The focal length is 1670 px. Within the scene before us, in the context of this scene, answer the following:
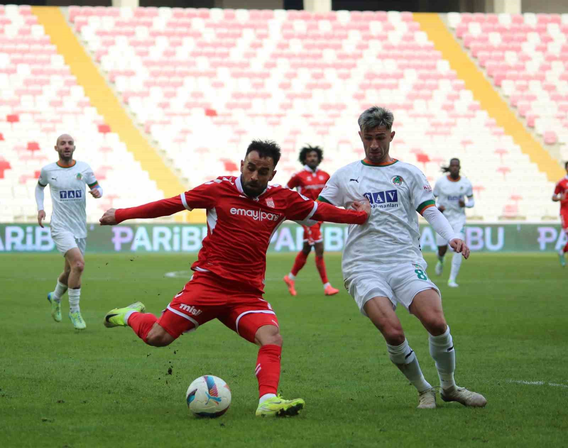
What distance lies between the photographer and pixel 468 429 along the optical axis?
9.49m

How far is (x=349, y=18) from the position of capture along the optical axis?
63687 mm

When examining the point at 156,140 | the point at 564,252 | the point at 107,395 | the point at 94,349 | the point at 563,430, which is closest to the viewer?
the point at 563,430

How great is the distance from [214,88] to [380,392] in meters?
46.8

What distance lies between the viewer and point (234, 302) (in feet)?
35.4

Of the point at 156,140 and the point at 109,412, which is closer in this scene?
the point at 109,412

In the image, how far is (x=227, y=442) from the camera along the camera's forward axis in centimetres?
882

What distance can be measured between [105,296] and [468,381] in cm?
1376

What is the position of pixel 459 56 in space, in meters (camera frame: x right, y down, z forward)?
(6.60, -6.30, 62.59)

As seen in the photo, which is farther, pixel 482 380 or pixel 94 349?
pixel 94 349

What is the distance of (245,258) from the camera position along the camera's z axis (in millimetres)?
10914

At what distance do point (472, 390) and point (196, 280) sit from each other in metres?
2.38

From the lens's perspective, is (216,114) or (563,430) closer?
(563,430)

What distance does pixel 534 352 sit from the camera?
15.6 metres

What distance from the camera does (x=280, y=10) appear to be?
208ft

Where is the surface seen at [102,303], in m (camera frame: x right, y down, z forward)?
(-2.60, 1.15, 23.91)

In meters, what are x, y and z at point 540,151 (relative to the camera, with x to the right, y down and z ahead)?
(8.98, -2.55, 58.31)

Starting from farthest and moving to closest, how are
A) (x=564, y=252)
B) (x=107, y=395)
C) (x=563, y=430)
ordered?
(x=564, y=252), (x=107, y=395), (x=563, y=430)

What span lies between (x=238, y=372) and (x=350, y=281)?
99.3 inches

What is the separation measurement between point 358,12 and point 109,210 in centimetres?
5411

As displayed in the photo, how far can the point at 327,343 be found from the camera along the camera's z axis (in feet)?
55.0

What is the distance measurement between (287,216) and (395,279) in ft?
2.88

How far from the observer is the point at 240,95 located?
58125 mm
